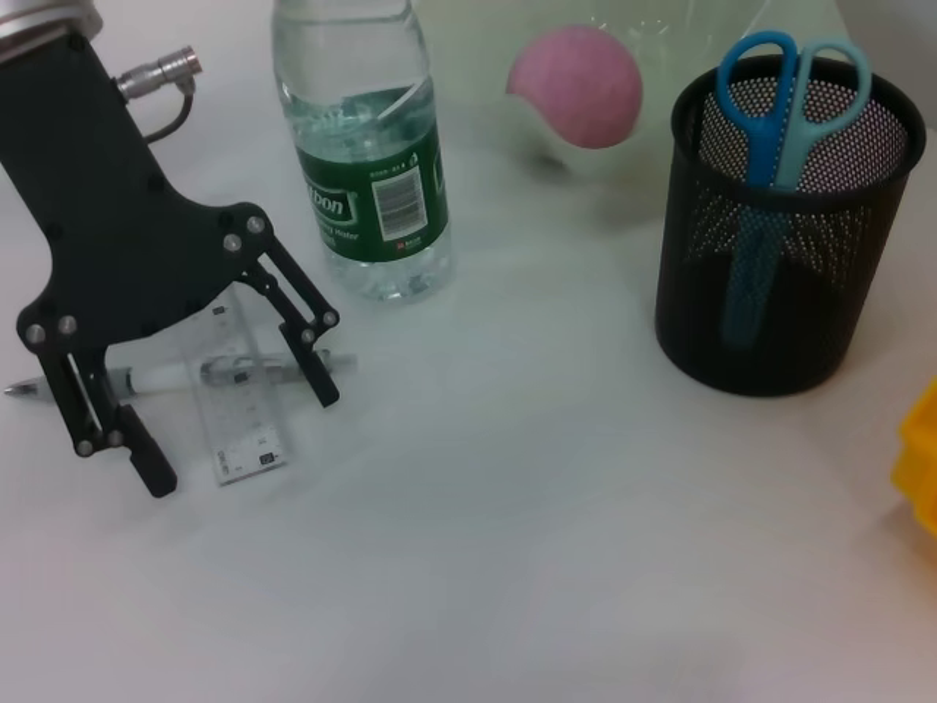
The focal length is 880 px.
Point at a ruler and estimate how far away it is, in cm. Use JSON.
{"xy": [246, 426], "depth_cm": 35.9}
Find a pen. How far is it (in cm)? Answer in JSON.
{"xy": [163, 381], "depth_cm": 38.0}
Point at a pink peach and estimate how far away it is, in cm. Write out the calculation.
Location: (574, 85)
Opposite edges: (534, 41), (633, 126)
Apparent size = √((633 − 534)² + (126 − 41)²) = 130 px
Actual size ≈ 6.4 cm
Distance from the camera = focal length × actual size / apparent size = 880 × 6.4 / 130 = 43.3 cm
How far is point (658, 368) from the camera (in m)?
0.372
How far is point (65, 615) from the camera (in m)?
0.317
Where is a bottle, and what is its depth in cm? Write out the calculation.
Location: (363, 148)
Opposite edges: (299, 156), (439, 139)
Apparent size = √((439 − 299)² + (156 − 139)²) = 141 px
Actual size ≈ 5.6 cm
Distance from the camera = focal length × actual size / apparent size = 880 × 5.6 / 141 = 35.0 cm
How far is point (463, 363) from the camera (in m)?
0.382
